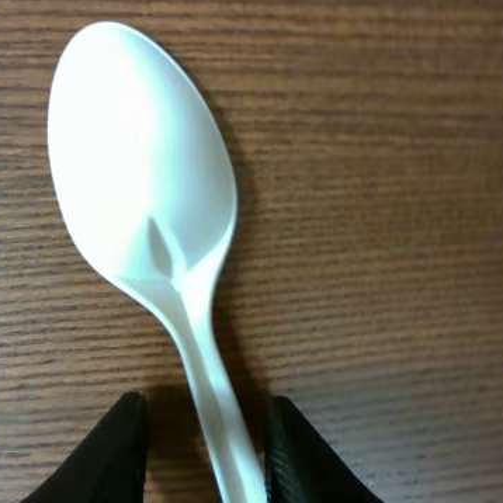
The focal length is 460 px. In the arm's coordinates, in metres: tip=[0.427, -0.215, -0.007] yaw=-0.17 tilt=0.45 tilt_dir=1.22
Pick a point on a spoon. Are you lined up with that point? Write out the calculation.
Spoon: pixel (142, 172)
Going straight down, the gripper lands at: (204, 415)
Gap right in the picture: about -0.013 m
Gap up in the picture: about 0.050 m
Picture right, in the arm's axes = (cos(yaw), sin(yaw)) = (cos(-0.17), sin(-0.17)) = (0.986, -0.169)
Picture up, in the arm's axes = (-sin(yaw), cos(yaw)) = (0.169, 0.986)
Move = gap right * picture right + gap up * picture up = -0.013 * (0.986, -0.169) + 0.050 * (0.169, 0.986) = (-0.004, 0.051) m
Target = tip + move = (0.427, -0.215) + (-0.004, 0.051) = (0.423, -0.164) m
Distance to move = sqrt((-0.004)^2 + 0.051^2) = 0.051 m
Lined up (within 0.02 m)? 0.051 >= 0.02, so no
